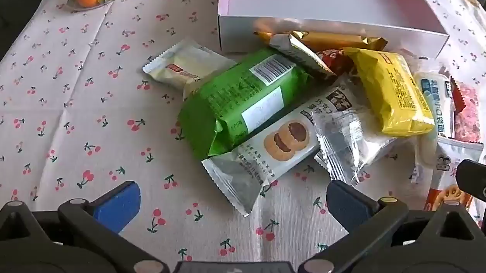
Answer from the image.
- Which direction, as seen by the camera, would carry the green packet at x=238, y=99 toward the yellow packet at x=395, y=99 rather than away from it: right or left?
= right
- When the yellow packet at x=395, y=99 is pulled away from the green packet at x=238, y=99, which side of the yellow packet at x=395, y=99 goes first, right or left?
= right
